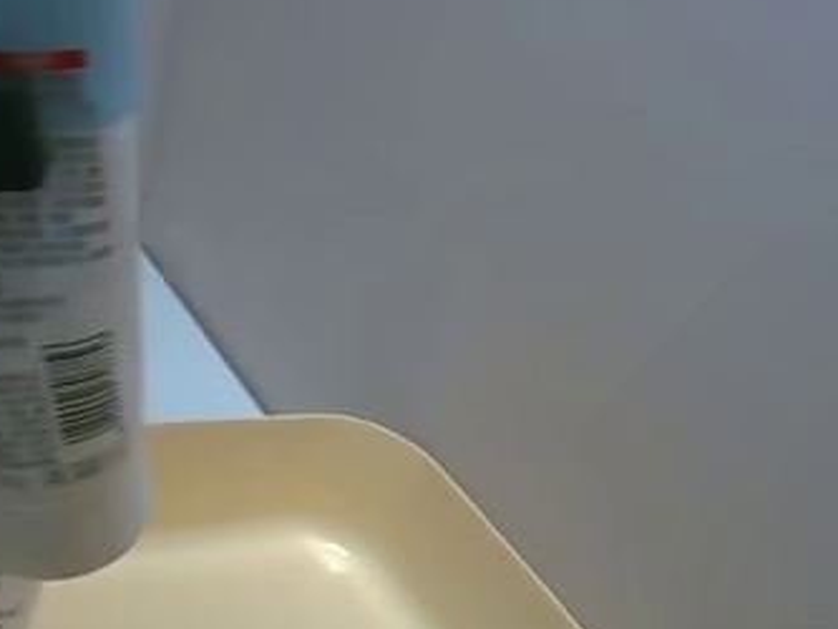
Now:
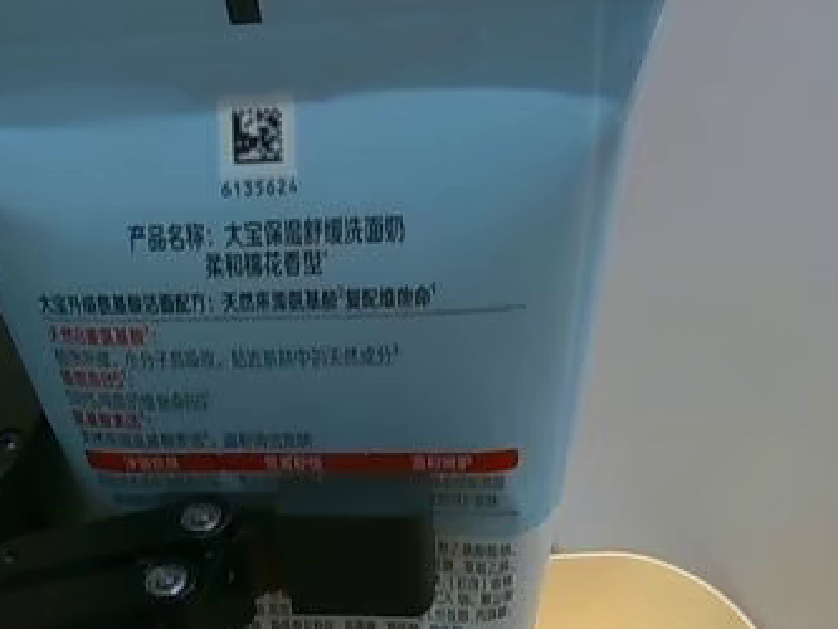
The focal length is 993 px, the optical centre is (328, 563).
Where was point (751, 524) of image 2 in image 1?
[442, 389]
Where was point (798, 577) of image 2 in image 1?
[478, 428]
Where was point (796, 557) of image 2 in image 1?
[475, 411]
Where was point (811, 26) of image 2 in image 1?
out of view
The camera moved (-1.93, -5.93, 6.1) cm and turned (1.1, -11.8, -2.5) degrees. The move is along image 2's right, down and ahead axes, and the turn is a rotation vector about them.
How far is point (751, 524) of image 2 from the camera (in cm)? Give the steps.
Match in image 1: (442, 389)
Lens distortion: small
With the camera's turn undone = (442, 389) rotated by (-1.1, 11.8, 2.5) degrees = (664, 411)
Parallax in y = 411 - 524 = -113 px
Pixels from centre = 411 - 563 = -152 px
Depth = (focal length × move down - pixels from centre × move ahead) / parallax = (993 × (-5.93) - (-152) × 6.1) / (-113) = (-5888.49 - (-927.2)) / (-113) = -4961.29 / (-113) = 43.9 cm
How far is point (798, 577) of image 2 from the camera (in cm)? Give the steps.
Match in image 1: (478, 428)
Lens distortion: small
With the camera's turn undone = (478, 428) rotated by (-1.1, 11.8, 2.5) degrees = (702, 452)
Parallax in y = 452 - 577 = -125 px
Pixels from centre = 452 - 563 = -111 px
Depth = (focal length × move down - pixels from centre × move ahead) / parallax = (993 × (-5.93) - (-111) × 6.1) / (-125) = (-5888.49 - (-677.1)) / (-125) = -5211.39 / (-125) = 41.7 cm
